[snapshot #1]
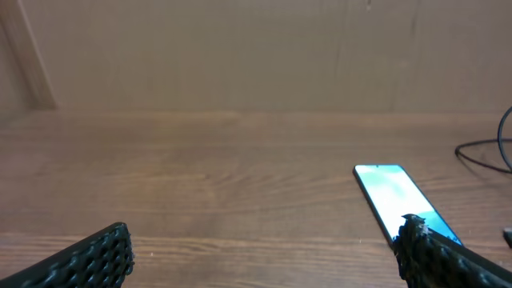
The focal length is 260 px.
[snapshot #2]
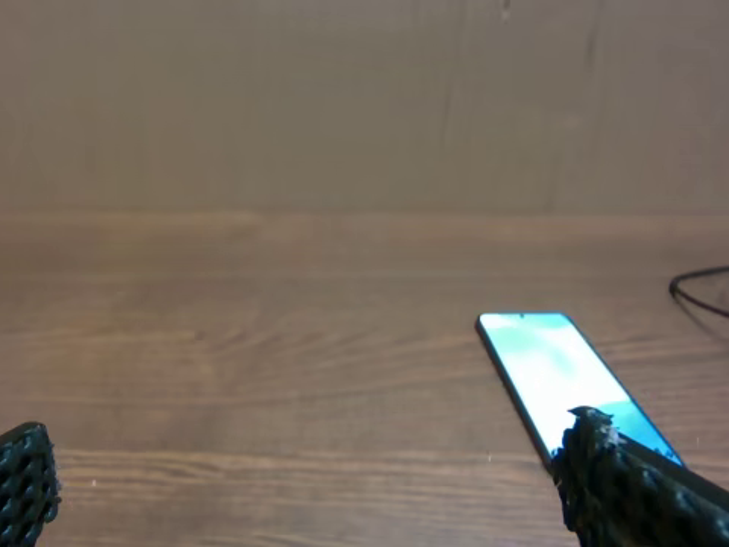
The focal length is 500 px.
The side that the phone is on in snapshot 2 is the right.
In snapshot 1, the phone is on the right.
